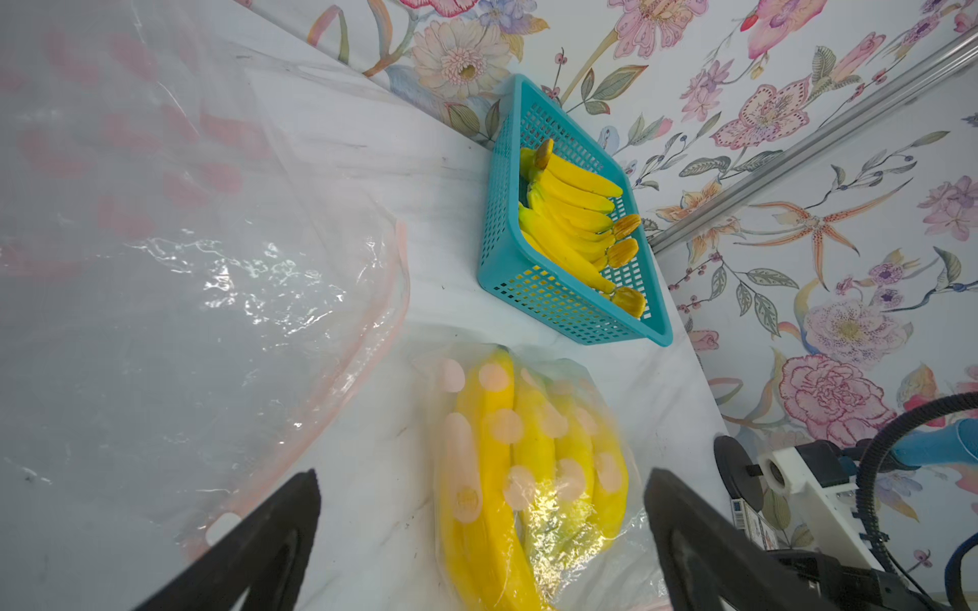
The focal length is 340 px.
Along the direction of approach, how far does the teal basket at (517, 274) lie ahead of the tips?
26.2 cm
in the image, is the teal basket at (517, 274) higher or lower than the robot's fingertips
higher
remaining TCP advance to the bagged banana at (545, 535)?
6.4 cm
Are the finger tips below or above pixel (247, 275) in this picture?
below
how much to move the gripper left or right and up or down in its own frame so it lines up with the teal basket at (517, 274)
3.4 cm right, then 5.2 cm down
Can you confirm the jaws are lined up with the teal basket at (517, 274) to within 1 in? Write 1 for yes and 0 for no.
0
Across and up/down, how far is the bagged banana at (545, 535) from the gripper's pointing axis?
3.8 cm right, then 13.0 cm down
